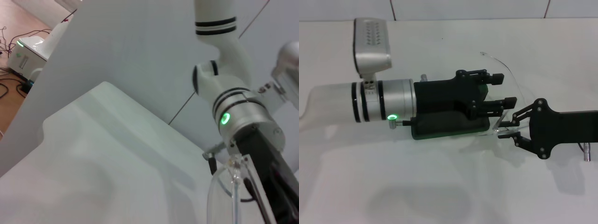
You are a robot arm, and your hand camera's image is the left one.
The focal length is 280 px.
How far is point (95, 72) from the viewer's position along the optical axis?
0.739m

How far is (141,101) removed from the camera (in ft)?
2.474

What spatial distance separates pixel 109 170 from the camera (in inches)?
16.73

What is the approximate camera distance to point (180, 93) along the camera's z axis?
2.429 feet

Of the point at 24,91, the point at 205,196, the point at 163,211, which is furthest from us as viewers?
the point at 24,91

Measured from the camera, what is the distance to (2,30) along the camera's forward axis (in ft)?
6.609

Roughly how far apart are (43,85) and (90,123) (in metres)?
0.344

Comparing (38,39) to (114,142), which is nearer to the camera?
(114,142)

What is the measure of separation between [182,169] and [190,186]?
0.047 m

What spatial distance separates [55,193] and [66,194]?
0.013m

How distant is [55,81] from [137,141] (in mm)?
336

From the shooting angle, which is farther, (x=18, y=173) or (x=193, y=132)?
(x=193, y=132)

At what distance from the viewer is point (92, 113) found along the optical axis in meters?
0.532

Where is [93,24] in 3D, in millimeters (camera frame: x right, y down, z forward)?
(-146, -219, 702)

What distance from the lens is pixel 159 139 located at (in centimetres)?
63.4

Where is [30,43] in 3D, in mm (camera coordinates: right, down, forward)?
(-715, -408, 1680)

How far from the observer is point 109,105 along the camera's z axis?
613 mm

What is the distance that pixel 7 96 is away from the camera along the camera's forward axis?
1.524 m

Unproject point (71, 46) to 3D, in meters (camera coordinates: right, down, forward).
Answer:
(-0.206, -0.169, 0.724)

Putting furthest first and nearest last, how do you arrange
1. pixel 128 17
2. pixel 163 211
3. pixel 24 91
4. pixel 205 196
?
pixel 24 91, pixel 128 17, pixel 205 196, pixel 163 211

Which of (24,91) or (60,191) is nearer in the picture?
(60,191)

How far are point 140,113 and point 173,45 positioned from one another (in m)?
0.187

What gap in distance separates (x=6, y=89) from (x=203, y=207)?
1.418m
